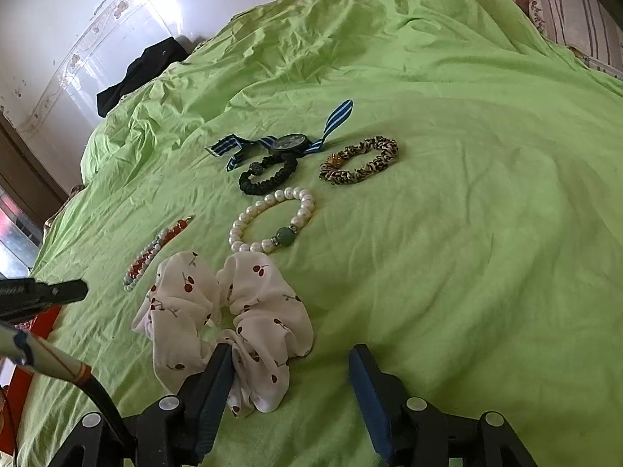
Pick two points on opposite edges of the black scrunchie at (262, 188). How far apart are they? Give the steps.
True span ≈ 5.7 cm
Edges: (239, 187), (297, 161)
Apparent span = sqrt((297 - 239)^2 + (187 - 161)^2) = 64 px
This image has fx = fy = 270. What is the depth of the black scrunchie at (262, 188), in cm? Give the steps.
Distance = focal length * true span / apparent span = 270 * 5.7 / 64 = 24.0 cm
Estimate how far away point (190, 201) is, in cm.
27.4
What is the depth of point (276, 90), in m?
0.363
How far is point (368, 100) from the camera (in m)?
0.266
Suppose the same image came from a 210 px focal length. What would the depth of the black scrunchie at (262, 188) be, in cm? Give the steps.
Distance = focal length * true span / apparent span = 210 * 5.7 / 64 = 18.7 cm
